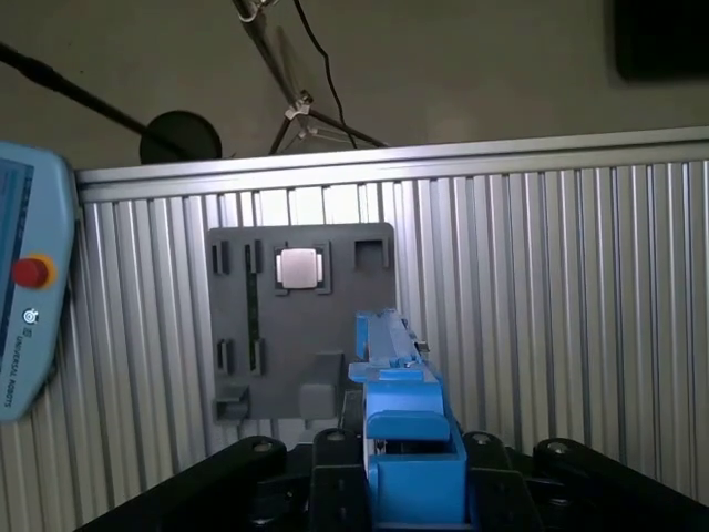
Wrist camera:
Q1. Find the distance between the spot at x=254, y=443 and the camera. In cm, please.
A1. Approx. 9.9 centimetres

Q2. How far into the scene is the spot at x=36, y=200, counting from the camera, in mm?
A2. Approx. 444 millimetres

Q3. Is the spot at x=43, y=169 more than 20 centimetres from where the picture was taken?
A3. Yes

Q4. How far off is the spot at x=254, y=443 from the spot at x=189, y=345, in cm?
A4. Approx. 42.9 centimetres

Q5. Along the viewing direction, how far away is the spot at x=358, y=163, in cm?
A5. Approx. 48.1 centimetres

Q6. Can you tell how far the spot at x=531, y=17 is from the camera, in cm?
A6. Approx. 126.9 centimetres

